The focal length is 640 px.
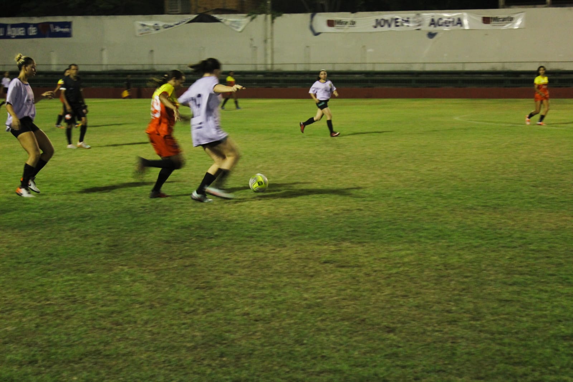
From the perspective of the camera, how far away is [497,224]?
7.46 m

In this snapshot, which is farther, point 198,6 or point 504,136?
point 198,6

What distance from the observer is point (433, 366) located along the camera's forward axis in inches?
149

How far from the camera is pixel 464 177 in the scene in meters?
10.8

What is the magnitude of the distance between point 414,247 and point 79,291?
3.25 m

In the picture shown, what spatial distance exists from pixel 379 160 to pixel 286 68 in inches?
1221

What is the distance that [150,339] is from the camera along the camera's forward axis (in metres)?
4.24

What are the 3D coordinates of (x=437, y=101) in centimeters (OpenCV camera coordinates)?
(845, -503, 3594)

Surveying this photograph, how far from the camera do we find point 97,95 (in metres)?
44.1

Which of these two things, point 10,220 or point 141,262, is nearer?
point 141,262

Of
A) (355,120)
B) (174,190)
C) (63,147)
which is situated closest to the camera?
(174,190)

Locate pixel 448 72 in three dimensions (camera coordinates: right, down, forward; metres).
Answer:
(10.19, -7.48, 40.41)

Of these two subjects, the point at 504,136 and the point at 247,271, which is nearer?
the point at 247,271

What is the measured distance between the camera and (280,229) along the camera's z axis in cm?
738

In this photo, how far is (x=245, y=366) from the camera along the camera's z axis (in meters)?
3.84

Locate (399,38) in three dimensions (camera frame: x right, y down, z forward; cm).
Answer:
(730, -991, 4162)

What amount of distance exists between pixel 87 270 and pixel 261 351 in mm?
2456

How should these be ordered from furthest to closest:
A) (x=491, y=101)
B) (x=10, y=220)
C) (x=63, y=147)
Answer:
1. (x=491, y=101)
2. (x=63, y=147)
3. (x=10, y=220)

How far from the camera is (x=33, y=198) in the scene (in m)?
9.41

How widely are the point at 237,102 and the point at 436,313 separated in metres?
32.1

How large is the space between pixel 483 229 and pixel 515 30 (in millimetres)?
36799

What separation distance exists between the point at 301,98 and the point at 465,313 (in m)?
37.1

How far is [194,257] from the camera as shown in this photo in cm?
625
